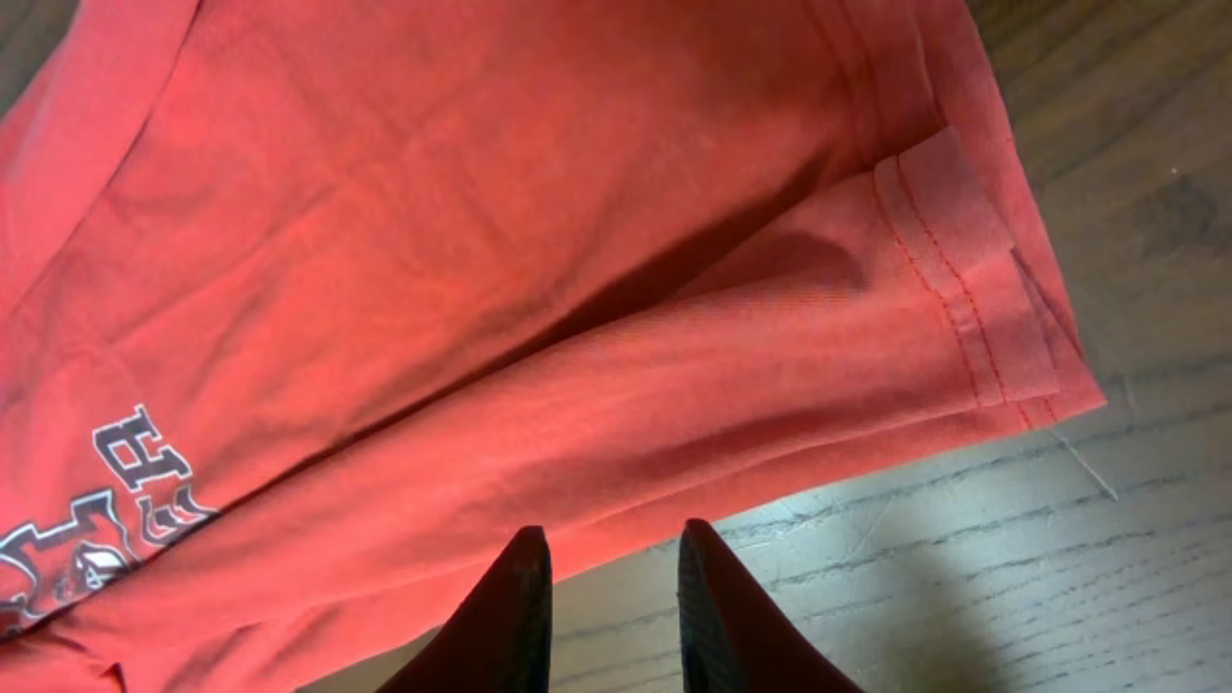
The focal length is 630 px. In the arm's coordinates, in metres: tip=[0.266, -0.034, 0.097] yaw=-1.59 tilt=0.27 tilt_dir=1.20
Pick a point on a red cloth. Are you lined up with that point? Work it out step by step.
Red cloth: pixel (482, 268)
Spot straight below the gripper: (695, 356)
Offset right in the picture ~ -0.072 m
Offset up in the picture ~ 0.020 m
Picture right, in the arm's axes = (cos(yaw), sin(yaw)) = (cos(-1.59), sin(-1.59)) = (-0.019, -1.000)
Picture up, in the arm's axes = (-sin(yaw), cos(yaw)) = (1.000, -0.019)
Move = offset right * picture right + offset up * picture up = -0.072 * (-0.019, -1.000) + 0.020 * (1.000, -0.019) = (0.021, 0.072) m
Goal = tip + move = (0.266, -0.034) + (0.021, 0.072) = (0.287, 0.038) m
Length of the move = sqrt(0.021**2 + 0.072**2) = 0.075 m
Lined up (within 0.02 m)? 0.075 >= 0.02, so no
